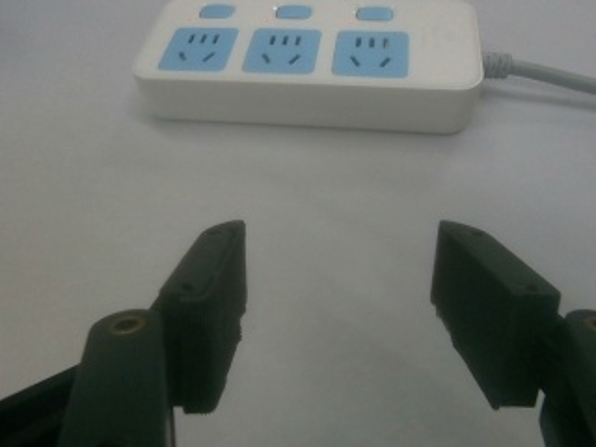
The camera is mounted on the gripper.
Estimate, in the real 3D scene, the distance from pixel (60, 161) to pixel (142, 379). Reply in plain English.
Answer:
19.1 centimetres or so.
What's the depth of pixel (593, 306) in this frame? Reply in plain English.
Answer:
Looks like 15.2 centimetres.
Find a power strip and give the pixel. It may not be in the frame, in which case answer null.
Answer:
(311, 64)
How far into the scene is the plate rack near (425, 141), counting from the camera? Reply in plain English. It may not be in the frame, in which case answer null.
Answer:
null
